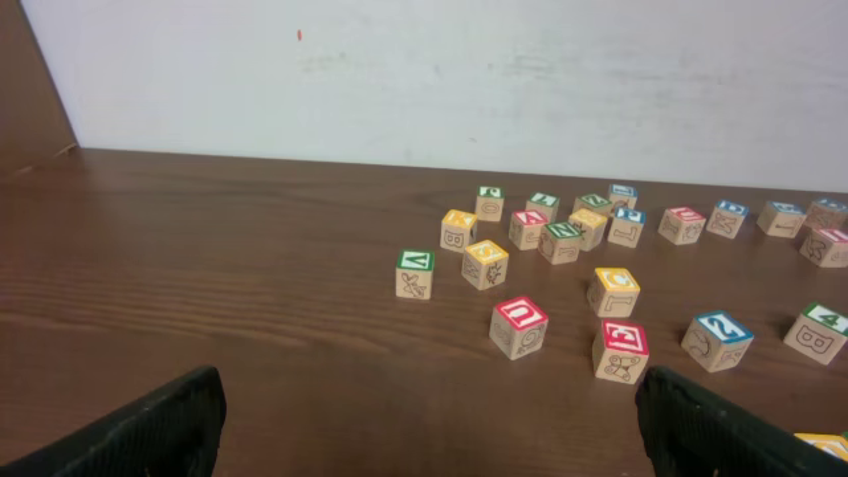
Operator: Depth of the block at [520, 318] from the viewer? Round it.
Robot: Approximately 31 centimetres.
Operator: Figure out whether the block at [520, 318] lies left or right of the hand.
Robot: Right.
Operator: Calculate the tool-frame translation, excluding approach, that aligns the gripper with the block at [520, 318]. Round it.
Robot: Right 7 centimetres, down 12 centimetres.
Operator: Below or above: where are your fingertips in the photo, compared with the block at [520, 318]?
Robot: Below.
